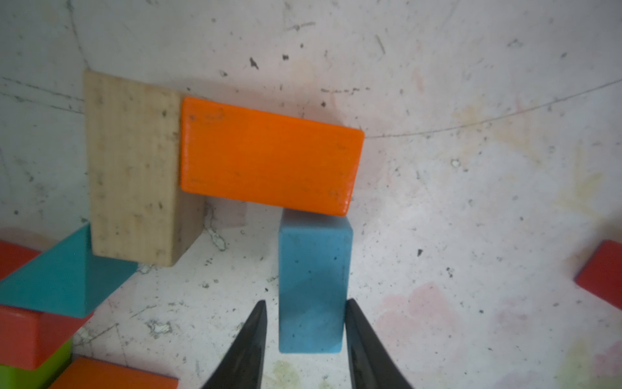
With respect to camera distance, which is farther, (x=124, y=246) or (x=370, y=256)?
(x=370, y=256)

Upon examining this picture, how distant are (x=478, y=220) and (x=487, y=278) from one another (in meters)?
0.04

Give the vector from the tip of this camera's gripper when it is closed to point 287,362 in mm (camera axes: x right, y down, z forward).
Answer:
(-12, 50, 41)

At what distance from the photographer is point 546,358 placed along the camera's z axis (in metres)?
0.14

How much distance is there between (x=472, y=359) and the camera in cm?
14.1

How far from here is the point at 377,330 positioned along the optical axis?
0.433 feet

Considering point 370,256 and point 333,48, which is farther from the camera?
point 370,256

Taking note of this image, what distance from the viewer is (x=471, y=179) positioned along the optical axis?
109mm

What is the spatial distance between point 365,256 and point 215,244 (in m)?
0.08

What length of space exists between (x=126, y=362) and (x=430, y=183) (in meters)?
0.20

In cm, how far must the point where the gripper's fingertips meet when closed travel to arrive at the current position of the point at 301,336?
0.9

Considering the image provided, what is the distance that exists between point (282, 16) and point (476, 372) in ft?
0.73

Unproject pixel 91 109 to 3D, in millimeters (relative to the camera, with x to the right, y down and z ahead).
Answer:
(-67, -23, 68)

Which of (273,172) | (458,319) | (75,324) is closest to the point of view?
(273,172)

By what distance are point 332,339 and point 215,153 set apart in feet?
0.28

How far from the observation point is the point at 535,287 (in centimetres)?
12.8

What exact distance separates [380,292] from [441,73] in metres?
0.11

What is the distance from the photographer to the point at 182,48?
0.295 feet

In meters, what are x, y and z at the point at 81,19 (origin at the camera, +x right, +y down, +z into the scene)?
(-0.089, -0.063, 0.086)

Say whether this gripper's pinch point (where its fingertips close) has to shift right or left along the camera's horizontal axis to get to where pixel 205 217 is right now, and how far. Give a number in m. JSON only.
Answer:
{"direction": "left", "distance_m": 0.051}

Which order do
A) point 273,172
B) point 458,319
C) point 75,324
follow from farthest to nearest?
point 458,319
point 75,324
point 273,172

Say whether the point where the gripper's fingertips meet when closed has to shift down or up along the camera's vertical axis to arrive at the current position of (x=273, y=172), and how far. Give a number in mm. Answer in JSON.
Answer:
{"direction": "up", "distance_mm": 56}

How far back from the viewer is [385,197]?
0.11 metres

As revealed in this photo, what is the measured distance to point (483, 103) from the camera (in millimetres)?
100

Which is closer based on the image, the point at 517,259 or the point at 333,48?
the point at 333,48

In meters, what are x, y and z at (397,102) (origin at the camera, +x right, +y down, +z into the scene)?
(0.041, -0.037, 0.099)

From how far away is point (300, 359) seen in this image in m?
0.14
